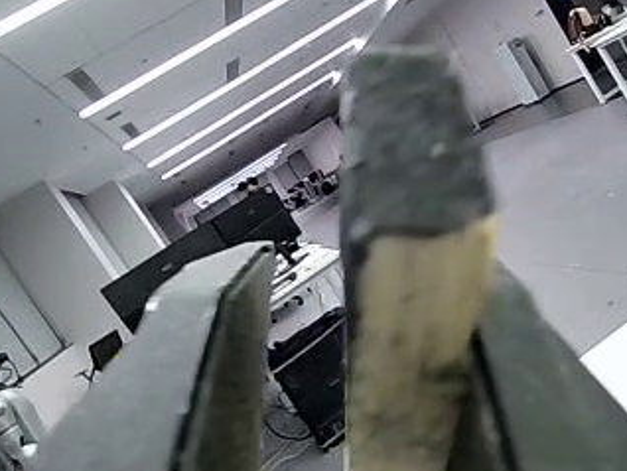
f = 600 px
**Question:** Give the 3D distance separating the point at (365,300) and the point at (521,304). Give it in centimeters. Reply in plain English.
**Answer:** Looks like 2.3 cm.

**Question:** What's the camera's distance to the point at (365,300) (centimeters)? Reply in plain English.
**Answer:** The point at (365,300) sits about 6.1 cm away.

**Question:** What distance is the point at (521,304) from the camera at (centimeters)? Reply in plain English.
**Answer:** Maybe 7.2 cm.

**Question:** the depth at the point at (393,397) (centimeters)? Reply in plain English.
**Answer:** Maybe 6.9 cm.

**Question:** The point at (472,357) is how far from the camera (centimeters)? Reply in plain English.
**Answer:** Somewhere near 6.6 cm.

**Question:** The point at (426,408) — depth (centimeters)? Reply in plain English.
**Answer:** Depth: 7.0 cm.

